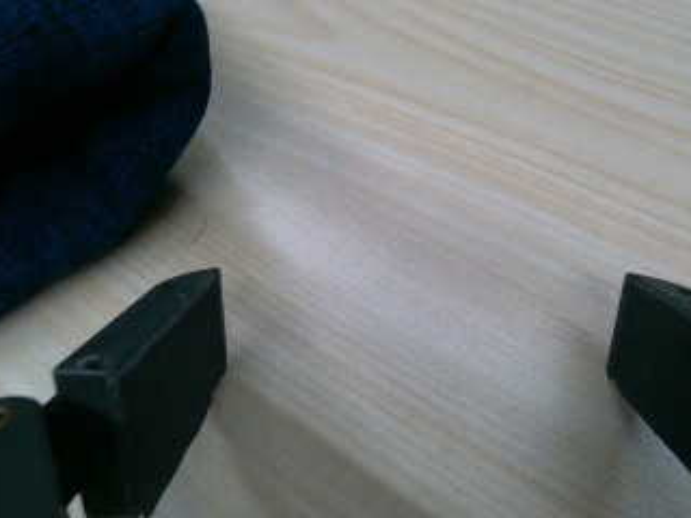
Does the gap between the lens and point x=497, y=309 exceed 20 centimetres? Answer yes or no. Answer: No.
How far away does point x=672, y=141 sit from the point where this was shot, in centimetres? Roughly is fine. Answer: From where the picture was taken, point x=672, y=141 is about 13 centimetres away.
From this vantage point, how far off is point x=154, y=443, in centimetres? Roughly is fine. Answer: The image puts point x=154, y=443 at a depth of 6 centimetres.
From this vantage point, how far off is point x=497, y=389, in centimetres? Roughly is fine. Answer: Along the camera's viewing axis, point x=497, y=389 is 10 centimetres out.
Point x=193, y=454 or point x=130, y=320, farther from camera? Answer: Comparing point x=130, y=320 and point x=193, y=454, the more distant object is point x=193, y=454.
how far away is point x=398, y=108 from the camera in this shot
(in centimetres) Roughly is fine. Answer: The estimated depth of point x=398, y=108 from the camera is 14 centimetres.
